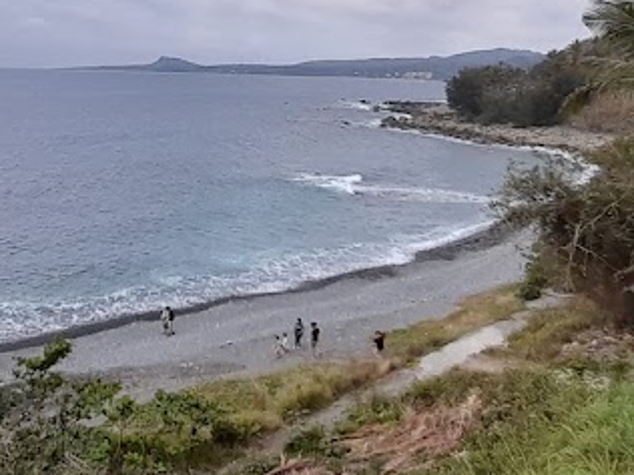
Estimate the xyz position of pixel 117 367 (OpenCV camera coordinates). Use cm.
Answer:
(-593, 369, 2358)

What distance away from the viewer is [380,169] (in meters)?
64.7

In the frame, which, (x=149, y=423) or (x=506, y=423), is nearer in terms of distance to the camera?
(x=506, y=423)

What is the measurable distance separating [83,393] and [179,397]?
5.43 m

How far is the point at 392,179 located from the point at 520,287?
111 ft

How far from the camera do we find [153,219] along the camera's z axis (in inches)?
1711

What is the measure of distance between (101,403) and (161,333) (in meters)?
15.0

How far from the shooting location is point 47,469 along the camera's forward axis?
913 centimetres

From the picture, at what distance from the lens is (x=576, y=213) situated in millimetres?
16977

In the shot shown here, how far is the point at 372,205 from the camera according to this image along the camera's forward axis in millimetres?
49368

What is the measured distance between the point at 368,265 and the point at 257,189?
19.1 m

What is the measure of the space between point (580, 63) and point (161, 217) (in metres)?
31.6

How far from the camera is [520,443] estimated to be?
9.63 meters

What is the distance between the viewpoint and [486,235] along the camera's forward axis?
41.6 m

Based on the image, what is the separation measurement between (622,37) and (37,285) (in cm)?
2413

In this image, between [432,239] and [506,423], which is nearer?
[506,423]

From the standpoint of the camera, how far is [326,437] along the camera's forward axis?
1405cm

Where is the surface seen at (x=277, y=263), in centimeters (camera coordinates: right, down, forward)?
(-197, 100, 3636)

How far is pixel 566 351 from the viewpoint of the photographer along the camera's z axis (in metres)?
18.0

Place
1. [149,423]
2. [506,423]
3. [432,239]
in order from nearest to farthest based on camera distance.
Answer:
1. [506,423]
2. [149,423]
3. [432,239]

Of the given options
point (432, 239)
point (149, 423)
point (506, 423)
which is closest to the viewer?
point (506, 423)

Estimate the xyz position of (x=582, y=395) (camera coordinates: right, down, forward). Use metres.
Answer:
(3.48, 2.05, 11.63)
